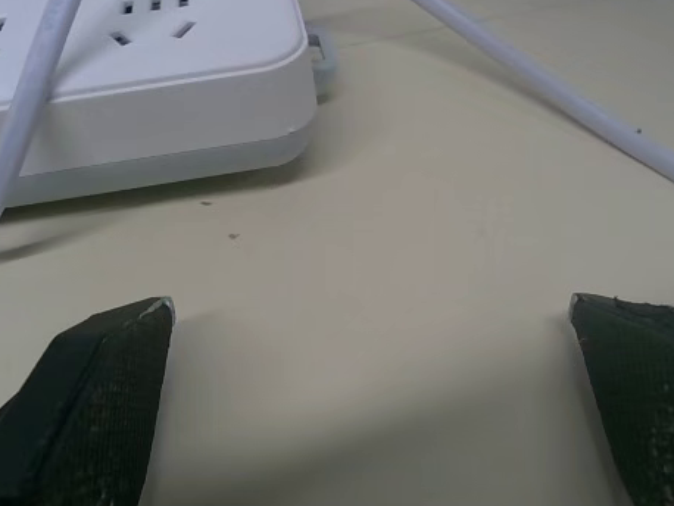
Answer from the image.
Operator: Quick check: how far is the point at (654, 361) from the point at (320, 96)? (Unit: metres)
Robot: 0.121 m
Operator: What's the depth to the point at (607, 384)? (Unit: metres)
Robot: 0.087 m
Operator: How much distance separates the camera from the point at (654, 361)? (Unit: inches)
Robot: 3.0 in
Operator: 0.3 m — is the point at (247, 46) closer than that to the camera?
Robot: Yes
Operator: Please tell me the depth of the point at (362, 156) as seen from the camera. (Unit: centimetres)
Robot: 15.0 cm
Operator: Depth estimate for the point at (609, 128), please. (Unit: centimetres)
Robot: 14.9 cm
